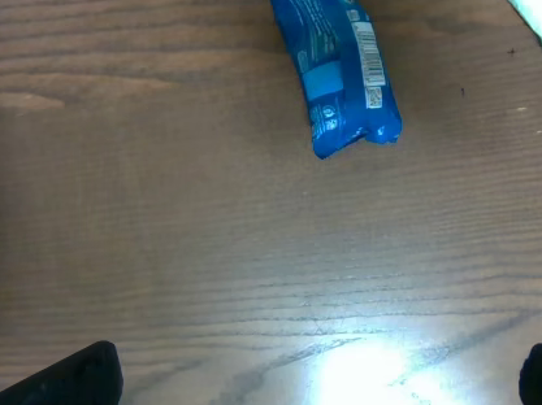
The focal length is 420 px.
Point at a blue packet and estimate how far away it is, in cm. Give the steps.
Position in the image: (324, 24)
Edges: (298, 73), (379, 49)
Apparent size = √((379 − 298)² + (73 − 49)²) = 84 px
Physical size ≈ 4.7 cm
Depth = focal length × physical size / apparent size = 420 × 4.7 / 84 = 23.5 cm
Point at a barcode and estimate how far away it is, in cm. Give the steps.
Position in the image: (364, 35)
Edges: (363, 22), (375, 85)
Apparent size = √((375 − 363)² + (85 − 22)²) = 64 px
Physical size ≈ 3.6 cm
Depth = focal length × physical size / apparent size = 420 × 3.6 / 64 = 23.6 cm
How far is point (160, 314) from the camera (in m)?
0.283
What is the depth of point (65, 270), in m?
0.284
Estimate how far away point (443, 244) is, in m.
0.270
